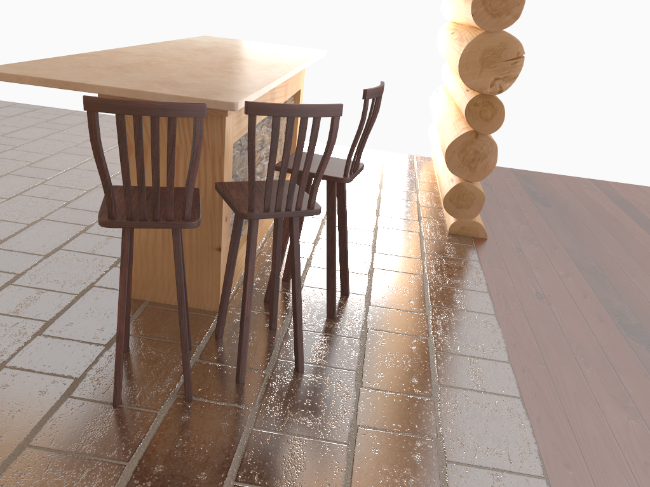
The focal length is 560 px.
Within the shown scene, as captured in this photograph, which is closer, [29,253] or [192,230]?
[192,230]

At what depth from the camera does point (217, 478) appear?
2134 millimetres

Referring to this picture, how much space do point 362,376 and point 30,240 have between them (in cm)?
250

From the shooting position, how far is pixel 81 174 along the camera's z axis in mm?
5165

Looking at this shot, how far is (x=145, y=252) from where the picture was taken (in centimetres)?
313

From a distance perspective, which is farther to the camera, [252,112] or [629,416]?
[629,416]

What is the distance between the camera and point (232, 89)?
269 centimetres

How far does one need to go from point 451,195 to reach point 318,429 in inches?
107

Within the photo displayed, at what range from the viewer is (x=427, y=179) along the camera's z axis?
6213mm

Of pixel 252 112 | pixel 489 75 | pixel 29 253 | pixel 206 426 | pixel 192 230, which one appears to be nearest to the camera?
pixel 252 112

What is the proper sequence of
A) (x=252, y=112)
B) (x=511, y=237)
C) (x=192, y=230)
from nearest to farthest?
(x=252, y=112)
(x=192, y=230)
(x=511, y=237)

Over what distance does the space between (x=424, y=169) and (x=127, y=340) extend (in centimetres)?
456

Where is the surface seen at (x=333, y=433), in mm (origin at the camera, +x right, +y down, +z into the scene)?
(35, 817, 2416)

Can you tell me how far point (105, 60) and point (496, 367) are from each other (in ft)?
9.00

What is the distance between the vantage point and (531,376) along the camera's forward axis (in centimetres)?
296

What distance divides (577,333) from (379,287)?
123cm

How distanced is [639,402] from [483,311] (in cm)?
99

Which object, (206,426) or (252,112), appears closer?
(252,112)

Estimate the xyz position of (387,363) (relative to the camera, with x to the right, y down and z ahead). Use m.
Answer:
(0.32, 0.63, 2.93)

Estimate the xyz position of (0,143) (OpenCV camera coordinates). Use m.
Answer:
(-3.32, -1.02, 5.77)

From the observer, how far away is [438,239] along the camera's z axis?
4.60 meters

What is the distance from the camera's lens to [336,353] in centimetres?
296

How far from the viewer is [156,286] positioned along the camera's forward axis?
3210 mm
